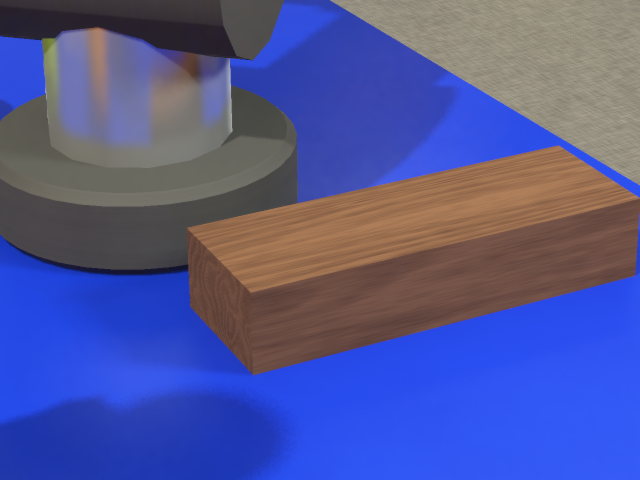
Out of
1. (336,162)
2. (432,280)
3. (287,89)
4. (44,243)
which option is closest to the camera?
(432,280)

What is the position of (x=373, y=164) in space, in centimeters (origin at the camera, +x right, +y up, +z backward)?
(2.4, 3.3, -82.0)

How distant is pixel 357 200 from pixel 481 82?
2.29 meters

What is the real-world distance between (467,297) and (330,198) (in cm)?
6.6

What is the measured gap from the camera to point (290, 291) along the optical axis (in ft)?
2.14

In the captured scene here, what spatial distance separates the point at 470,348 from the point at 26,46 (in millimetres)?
374

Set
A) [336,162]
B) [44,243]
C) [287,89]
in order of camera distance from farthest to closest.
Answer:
[287,89] > [336,162] > [44,243]

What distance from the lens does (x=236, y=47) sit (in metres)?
0.70

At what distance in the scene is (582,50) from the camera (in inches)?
121.98

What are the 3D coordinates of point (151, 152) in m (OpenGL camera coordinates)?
(-0.066, 0.034, -0.732)

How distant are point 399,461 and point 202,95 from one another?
0.19 metres

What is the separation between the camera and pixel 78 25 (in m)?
0.71

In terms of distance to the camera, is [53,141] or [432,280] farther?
[53,141]

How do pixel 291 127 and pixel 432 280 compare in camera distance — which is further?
pixel 291 127

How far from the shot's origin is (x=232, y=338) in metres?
0.67

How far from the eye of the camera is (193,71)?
0.73 m

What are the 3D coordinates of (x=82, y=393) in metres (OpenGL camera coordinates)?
(-0.083, -0.053, -0.649)

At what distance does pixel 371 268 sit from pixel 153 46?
127 millimetres

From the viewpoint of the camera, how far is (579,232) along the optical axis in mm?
702

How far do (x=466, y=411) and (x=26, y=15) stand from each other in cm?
23.0

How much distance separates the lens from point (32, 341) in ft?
2.24

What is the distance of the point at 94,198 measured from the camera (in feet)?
2.34
